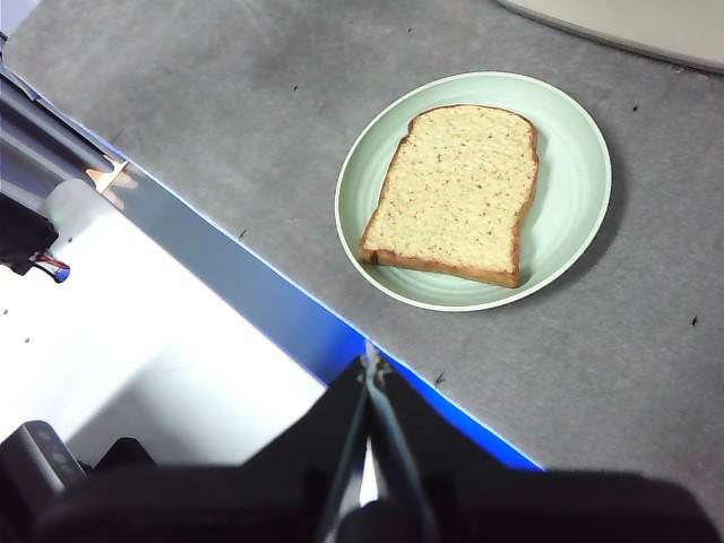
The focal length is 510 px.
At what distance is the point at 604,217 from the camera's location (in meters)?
0.357

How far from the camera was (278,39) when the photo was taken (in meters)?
0.523

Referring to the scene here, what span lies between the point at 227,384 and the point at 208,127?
26.1 centimetres

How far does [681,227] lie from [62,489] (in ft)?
1.407

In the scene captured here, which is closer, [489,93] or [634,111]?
[634,111]

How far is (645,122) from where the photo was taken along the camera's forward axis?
37.2 cm

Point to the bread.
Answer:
[457,192]

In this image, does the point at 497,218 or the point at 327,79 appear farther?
the point at 327,79

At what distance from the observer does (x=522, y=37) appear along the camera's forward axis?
1.417 ft

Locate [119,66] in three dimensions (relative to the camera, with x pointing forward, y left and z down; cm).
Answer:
(58.8, 28.9, -23.4)

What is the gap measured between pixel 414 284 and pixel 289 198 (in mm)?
144

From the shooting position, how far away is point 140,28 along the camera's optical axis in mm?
603

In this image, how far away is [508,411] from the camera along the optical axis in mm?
330

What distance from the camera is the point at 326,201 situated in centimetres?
43.3

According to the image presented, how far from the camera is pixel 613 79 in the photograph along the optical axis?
0.392m

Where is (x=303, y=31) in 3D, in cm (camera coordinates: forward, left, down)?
(51.6, 6.8, -24.1)

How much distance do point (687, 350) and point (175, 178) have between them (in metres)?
0.444

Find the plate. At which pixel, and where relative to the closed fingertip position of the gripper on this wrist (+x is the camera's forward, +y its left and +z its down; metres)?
(571, 216), offset (0.225, -0.141, -0.063)
